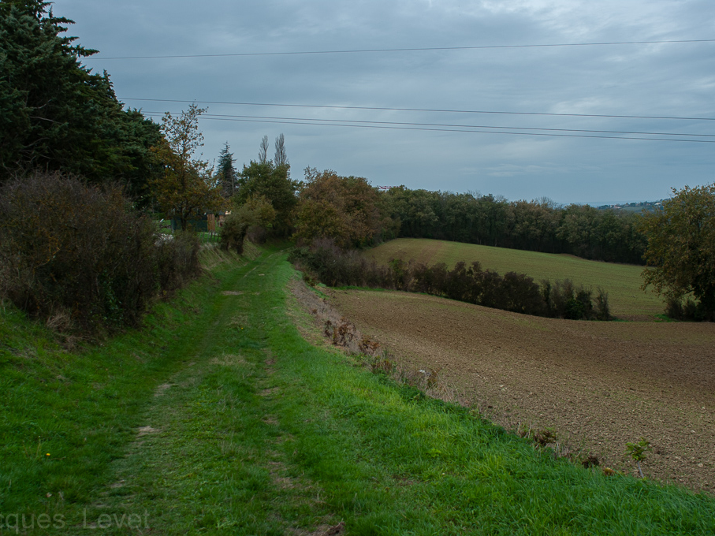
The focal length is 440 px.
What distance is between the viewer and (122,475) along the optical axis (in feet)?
16.8

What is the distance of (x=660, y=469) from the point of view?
840 centimetres

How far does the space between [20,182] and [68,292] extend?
2.78 meters

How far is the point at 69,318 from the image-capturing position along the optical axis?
9.37 metres

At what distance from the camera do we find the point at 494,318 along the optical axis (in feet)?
102

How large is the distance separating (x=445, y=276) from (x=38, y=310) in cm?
3582

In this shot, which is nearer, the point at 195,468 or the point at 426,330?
the point at 195,468

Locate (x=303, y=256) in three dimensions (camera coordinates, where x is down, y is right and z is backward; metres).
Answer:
(-1.05, -5.02, -40.84)

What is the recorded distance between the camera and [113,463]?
17.9 ft

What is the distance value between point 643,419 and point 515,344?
1038 cm

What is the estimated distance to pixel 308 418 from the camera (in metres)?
7.25

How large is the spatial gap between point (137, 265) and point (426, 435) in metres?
10.2

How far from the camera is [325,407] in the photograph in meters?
7.60

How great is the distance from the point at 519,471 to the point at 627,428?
7.39 m

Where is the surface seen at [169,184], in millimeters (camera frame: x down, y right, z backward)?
(-4803, -10839, -25583)

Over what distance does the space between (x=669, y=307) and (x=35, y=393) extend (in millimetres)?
45050

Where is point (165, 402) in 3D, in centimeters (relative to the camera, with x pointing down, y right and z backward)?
(241, -343, -794)

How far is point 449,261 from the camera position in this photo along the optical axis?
7108 centimetres

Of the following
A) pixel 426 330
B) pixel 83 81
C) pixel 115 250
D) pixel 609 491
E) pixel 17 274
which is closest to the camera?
pixel 609 491

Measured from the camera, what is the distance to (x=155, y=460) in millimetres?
5583

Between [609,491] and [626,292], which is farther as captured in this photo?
[626,292]

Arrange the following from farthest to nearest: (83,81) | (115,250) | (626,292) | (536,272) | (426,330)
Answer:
1. (536,272)
2. (626,292)
3. (83,81)
4. (426,330)
5. (115,250)

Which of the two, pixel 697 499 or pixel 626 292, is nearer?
pixel 697 499
